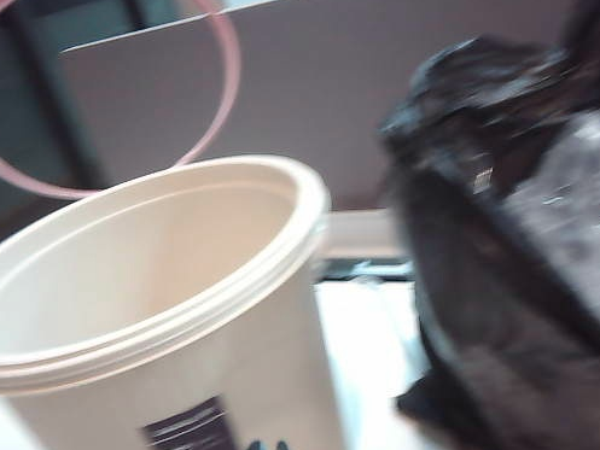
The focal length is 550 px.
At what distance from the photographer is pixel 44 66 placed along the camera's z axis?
349.2 cm

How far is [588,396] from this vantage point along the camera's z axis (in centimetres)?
27.4

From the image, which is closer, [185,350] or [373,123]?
[185,350]

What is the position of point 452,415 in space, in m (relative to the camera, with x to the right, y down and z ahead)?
(0.124, 0.155, 0.439)

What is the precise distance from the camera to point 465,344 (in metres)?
0.306

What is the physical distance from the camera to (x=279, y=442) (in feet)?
1.094

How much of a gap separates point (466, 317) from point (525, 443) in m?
0.109

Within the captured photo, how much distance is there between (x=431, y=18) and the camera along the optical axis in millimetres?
637

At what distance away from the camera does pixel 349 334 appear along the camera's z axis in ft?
2.053

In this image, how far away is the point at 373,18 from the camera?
664 millimetres

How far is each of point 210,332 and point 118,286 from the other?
0.226 m

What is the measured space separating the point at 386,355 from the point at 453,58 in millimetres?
321

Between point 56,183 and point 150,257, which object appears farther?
point 56,183

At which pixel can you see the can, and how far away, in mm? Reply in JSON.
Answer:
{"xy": [201, 377], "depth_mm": 283}

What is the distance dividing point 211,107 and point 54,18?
332.9 centimetres

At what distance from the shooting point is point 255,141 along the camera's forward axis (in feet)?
2.692

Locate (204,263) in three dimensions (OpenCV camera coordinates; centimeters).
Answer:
(-8.2, 3.3, 47.6)

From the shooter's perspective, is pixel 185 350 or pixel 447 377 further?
pixel 447 377
